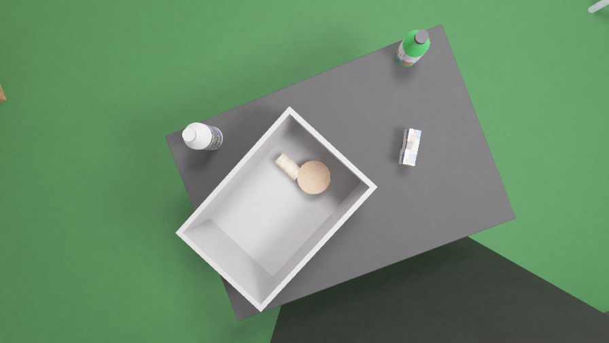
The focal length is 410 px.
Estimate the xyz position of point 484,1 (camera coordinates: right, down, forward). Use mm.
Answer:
(762, -721, 1752)

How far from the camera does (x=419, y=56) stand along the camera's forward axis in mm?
992

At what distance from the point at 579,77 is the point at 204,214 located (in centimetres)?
166.1

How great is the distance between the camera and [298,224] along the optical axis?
1130mm

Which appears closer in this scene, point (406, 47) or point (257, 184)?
point (406, 47)

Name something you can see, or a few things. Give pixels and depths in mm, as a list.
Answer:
- cylinder [287,166]: 1089 mm
- box [409,147]: 1040 mm
- bottle [412,47]: 964 mm

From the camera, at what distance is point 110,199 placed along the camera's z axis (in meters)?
1.868

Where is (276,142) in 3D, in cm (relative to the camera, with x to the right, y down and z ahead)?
(-7.3, -7.7, 110.3)

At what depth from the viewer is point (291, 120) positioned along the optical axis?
3.348 ft

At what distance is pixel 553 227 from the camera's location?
177.0cm

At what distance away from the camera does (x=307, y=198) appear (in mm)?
1126

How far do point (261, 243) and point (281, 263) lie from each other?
0.075 meters

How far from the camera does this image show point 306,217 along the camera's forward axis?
1128 millimetres

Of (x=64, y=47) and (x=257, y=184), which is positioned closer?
(x=257, y=184)

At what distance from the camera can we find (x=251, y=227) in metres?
1.137

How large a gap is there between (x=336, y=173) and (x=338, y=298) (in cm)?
65.5

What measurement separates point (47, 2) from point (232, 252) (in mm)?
1581

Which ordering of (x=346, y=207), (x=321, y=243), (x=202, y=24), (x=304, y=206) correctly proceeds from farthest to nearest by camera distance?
(x=202, y=24) > (x=304, y=206) > (x=346, y=207) > (x=321, y=243)
